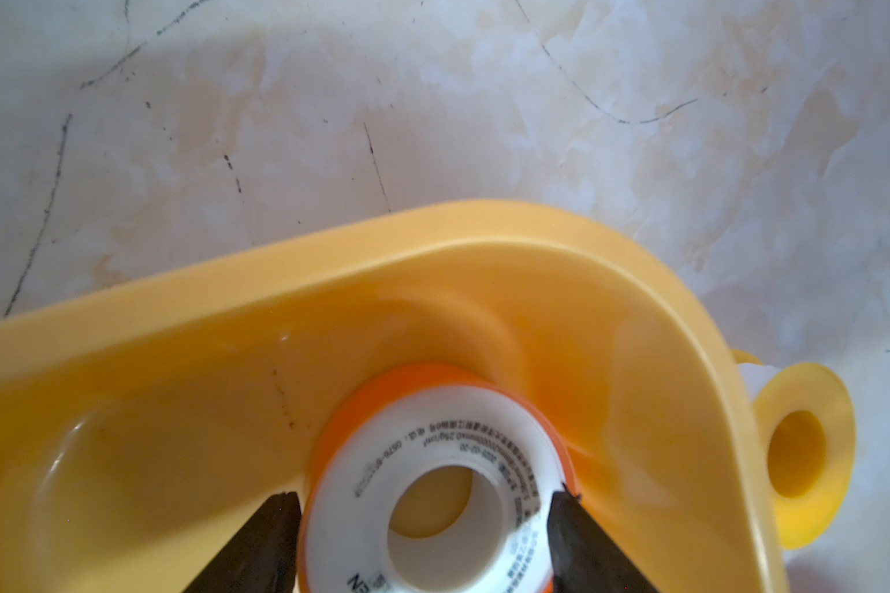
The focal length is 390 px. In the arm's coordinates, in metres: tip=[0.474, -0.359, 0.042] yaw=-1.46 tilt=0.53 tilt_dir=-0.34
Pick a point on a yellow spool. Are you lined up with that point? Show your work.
Yellow spool: at (801, 402)
Where the gripper would land: (406, 500)
Offset right in the image ≈ 0.133 m
Offset up in the image ≈ 0.017 m
Image right, in the arm's axes = (cos(yaw), sin(yaw)) = (cos(-1.46), sin(-1.46)) = (0.111, -0.994)
Image up, in the arm's axes = (-sin(yaw), cos(yaw)) = (0.994, 0.111)
Move = offset right × image right + offset up × image up = 0.133 × (0.111, -0.994) + 0.017 × (0.994, 0.111) = (0.032, -0.130) m
Target = tip + move = (0.474, -0.359) + (0.032, -0.130) = (0.506, -0.489) m
Distance to move = √(0.032² + (-0.130)²) = 0.134 m
Lined up (within 0.02 m)? 0.134 ≥ 0.02, so no
